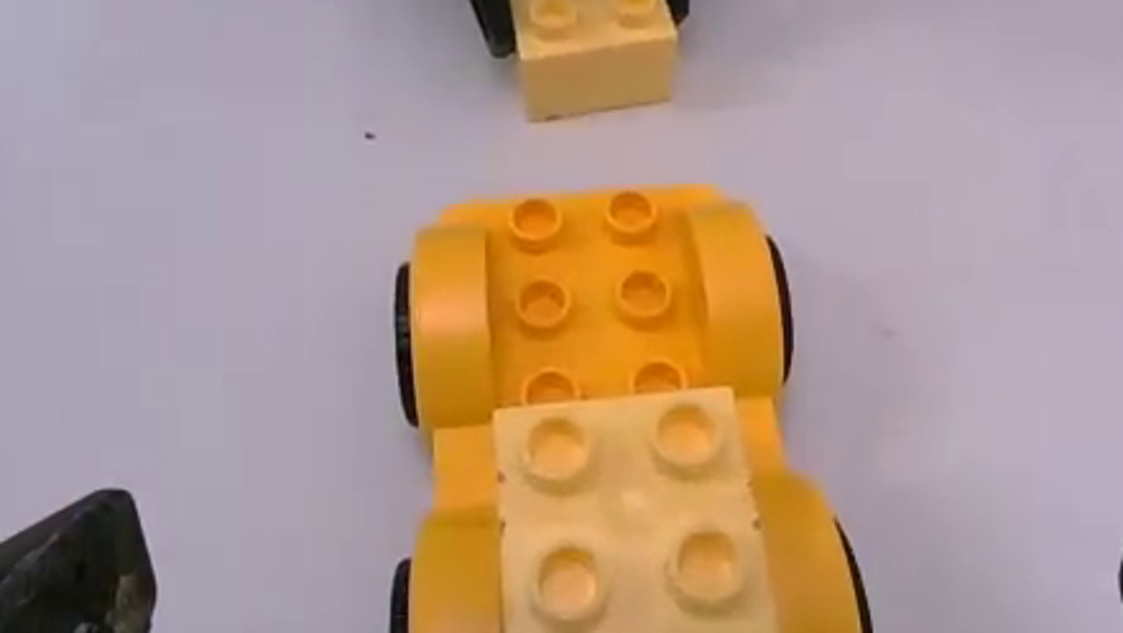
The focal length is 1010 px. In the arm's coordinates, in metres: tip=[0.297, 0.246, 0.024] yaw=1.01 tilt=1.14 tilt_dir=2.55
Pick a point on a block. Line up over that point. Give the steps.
Block: pixel (593, 21)
Going straight down, the gripper lands at: (630, 616)
Offset right in the image ≈ -0.007 m
Offset up in the image ≈ 0.118 m
Image right, in the arm's axes = (cos(yaw), sin(yaw)) = (cos(1.01), sin(1.01)) = (0.532, 0.847)
Image up, in the arm's axes = (-sin(yaw), cos(yaw)) = (-0.847, 0.532)
Move = offset right × image right + offset up × image up = -0.007 × (0.532, 0.847) + 0.118 × (-0.847, 0.532) = (-0.104, 0.057) m
New position = tip + move = (0.297, 0.246) + (-0.104, 0.057) = (0.193, 0.303) m
Length of the move = √((-0.104)² + 0.057²) = 0.119 m
Lined up before moving (within 0.02 m)? 0.119 ≥ 0.02, so no
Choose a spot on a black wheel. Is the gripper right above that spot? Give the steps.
Black wheel: pixel (401, 573)
Going straight down, the gripper lands at: (630, 616)
Offset right in the image ≈ -0.030 m
Offset up in the image ≈ 0.010 m
Image right, in the arm's axes = (cos(yaw), sin(yaw)) = (cos(1.01), sin(1.01)) = (0.532, 0.847)
Image up, in the arm's axes = (-sin(yaw), cos(yaw)) = (-0.847, 0.532)
Move = offset right × image right + offset up × image up = -0.030 × (0.532, 0.847) + 0.010 × (-0.847, 0.532) = (-0.024, -0.020) m
New position = tip + move = (0.297, 0.246) + (-0.024, -0.020) = (0.273, 0.226) m
Length of the move = √((-0.024)² + (-0.020)²) = 0.031 m
Lined up (within 0.02 m)? 0.031 ≥ 0.02, so no
